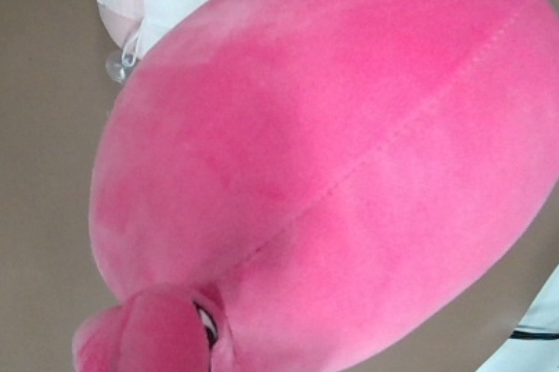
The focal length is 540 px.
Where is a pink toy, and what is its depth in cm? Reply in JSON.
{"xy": [347, 132], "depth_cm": 15.4}
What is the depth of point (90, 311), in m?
0.772
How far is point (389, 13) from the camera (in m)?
0.161
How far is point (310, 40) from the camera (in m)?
0.164
